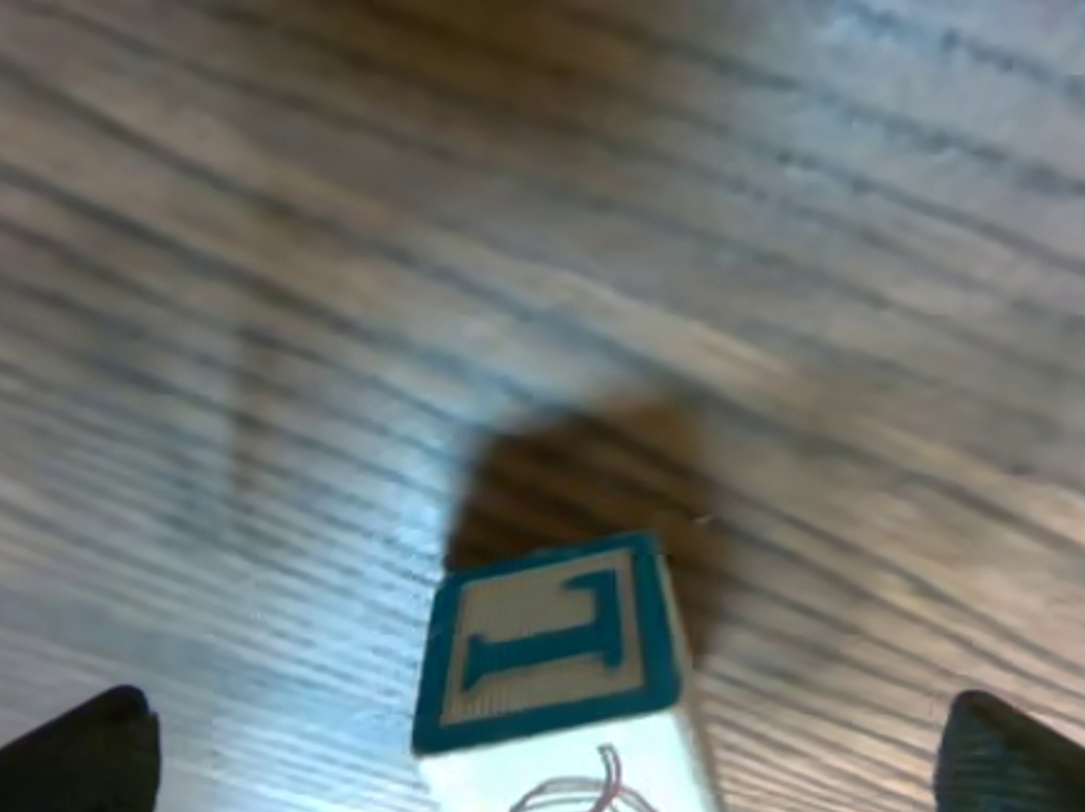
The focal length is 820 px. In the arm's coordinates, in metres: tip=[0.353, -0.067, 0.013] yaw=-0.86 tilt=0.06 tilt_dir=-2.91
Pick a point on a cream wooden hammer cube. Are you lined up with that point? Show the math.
Cream wooden hammer cube: pixel (558, 745)
Where the gripper would land: (527, 733)
Offset right in the picture ~ 0.004 m
Offset up in the picture ~ 0.007 m
Picture right, in the arm's axes = (cos(yaw), sin(yaw)) = (cos(-0.86), sin(-0.86)) = (0.652, -0.758)
Picture up, in the arm's axes = (-sin(yaw), cos(yaw)) = (0.758, 0.652)
Move = offset right * picture right + offset up * picture up = 0.004 * (0.652, -0.758) + 0.007 * (0.758, 0.652) = (0.008, 0.002) m
Goal = tip + move = (0.353, -0.067) + (0.008, 0.002) = (0.361, -0.065) m
Length of the move = sqrt(0.008**2 + 0.002**2) = 0.008 m
Lined up (within 0.02 m)? 0.008 < 0.02, so yes
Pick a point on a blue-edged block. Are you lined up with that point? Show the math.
Blue-edged block: pixel (558, 655)
Where the gripper would land: (527, 733)
Offset right in the picture ~ 0.003 m
Offset up in the picture ~ 0.010 m
Picture right, in the arm's axes = (cos(yaw), sin(yaw)) = (cos(-0.86), sin(-0.86)) = (0.652, -0.758)
Picture up, in the arm's axes = (-sin(yaw), cos(yaw)) = (0.758, 0.652)
Move = offset right * picture right + offset up * picture up = 0.003 * (0.652, -0.758) + 0.010 * (0.758, 0.652) = (0.010, 0.004) m
Goal = tip + move = (0.353, -0.067) + (0.010, 0.004) = (0.363, -0.063) m
Length of the move = sqrt(0.010**2 + 0.004**2) = 0.011 m
Lined up (within 0.02 m)? 0.011 < 0.02, so yes
